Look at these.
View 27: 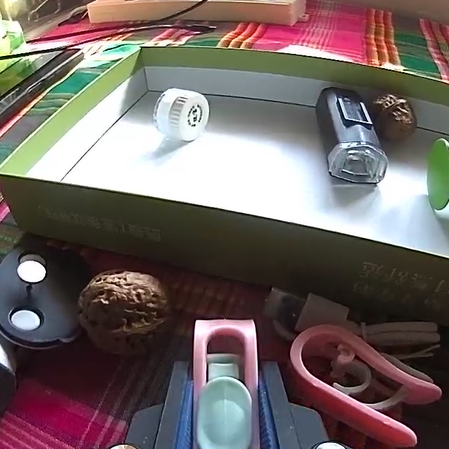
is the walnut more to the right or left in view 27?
Left

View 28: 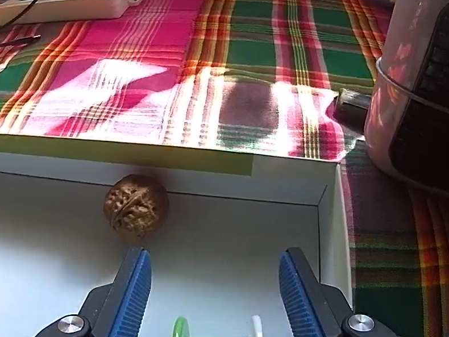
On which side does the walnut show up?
Left

